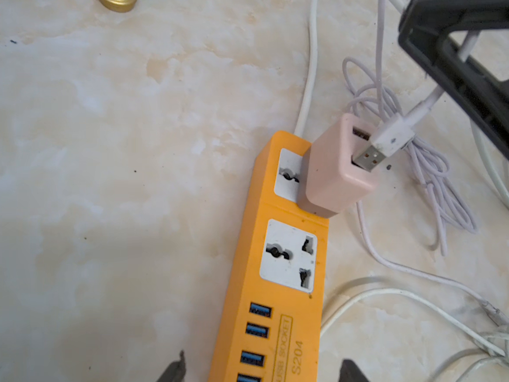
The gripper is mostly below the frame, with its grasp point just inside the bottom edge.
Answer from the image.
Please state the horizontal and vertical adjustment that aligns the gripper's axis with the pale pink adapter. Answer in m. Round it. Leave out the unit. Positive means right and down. [+0.04, -0.03]
